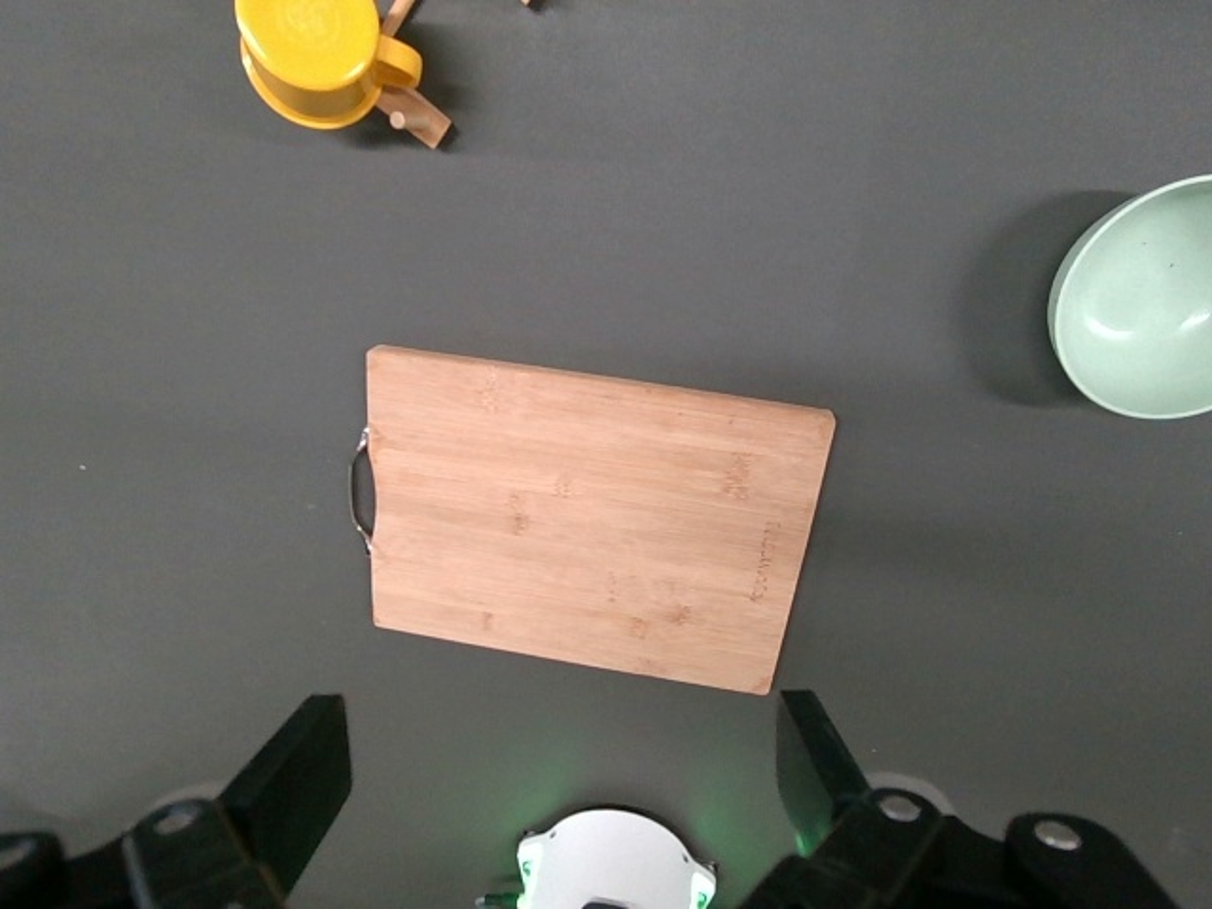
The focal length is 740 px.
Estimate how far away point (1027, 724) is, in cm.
57.9
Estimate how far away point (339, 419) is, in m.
0.557
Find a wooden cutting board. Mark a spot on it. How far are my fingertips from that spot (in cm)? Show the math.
Where the fingertips would meet: at (565, 740), depth ≈ 16.4 cm
Wooden cutting board: at (595, 519), depth ≈ 54.8 cm
Forward = object depth − fingertip depth = 54.8 − 16.4 = 38.4 cm
Right of the fingertips ≈ -0.2 cm
Down from the fingertips ≈ -2.0 cm
Total distance = √(forward² + right² + down²) = √(38.4² + (-0.2)² + (-2.0)²) = 38.5 cm
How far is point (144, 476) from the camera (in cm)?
60.0
